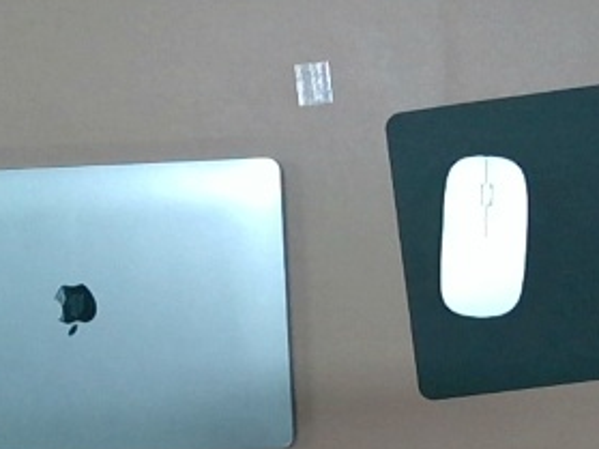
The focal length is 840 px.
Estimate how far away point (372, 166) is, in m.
0.594
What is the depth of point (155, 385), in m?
0.609
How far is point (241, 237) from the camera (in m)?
0.594
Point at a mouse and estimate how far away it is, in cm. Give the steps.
Location: (484, 263)
Opposite edges: (484, 155), (484, 316)
Size in pixels = 316 - 155 = 161 px
Real size ≈ 11.5 cm
Distance = focal length * real size / size in pixels = 840 * 11.5 / 161 = 60.0 cm
